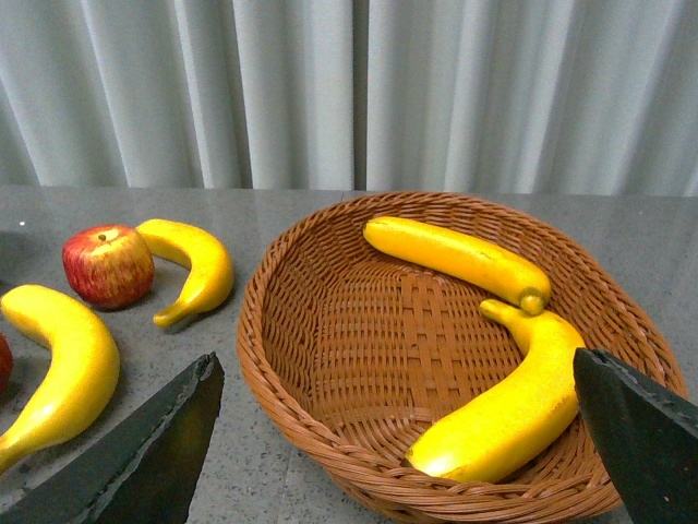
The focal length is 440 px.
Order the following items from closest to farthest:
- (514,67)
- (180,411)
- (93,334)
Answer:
(180,411), (93,334), (514,67)

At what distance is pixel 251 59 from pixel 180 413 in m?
0.575

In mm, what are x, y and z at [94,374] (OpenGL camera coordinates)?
(-163, -69, -275)

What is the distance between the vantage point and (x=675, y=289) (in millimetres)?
408

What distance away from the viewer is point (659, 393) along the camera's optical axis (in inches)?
3.08

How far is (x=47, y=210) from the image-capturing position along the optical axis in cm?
58.2

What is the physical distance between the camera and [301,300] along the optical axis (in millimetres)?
347

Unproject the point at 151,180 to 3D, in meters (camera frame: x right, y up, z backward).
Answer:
(-0.306, 0.134, -0.667)

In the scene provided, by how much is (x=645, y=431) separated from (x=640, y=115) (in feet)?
2.110

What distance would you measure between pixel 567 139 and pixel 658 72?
0.413 ft

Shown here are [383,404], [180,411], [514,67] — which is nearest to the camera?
[180,411]

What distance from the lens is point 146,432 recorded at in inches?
2.84

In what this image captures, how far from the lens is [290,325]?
1.042 feet

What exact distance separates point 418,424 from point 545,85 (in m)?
0.506

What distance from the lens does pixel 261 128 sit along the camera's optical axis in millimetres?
612

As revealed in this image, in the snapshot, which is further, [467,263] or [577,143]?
[577,143]

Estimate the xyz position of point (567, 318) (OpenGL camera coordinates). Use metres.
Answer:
(0.164, -0.038, -0.325)

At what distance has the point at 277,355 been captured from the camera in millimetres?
280

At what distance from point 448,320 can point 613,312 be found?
0.379 ft

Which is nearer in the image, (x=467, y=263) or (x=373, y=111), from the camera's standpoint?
(x=467, y=263)

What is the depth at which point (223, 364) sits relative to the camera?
1.071ft

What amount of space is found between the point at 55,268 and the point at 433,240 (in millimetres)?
389

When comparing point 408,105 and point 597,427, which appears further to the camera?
point 408,105
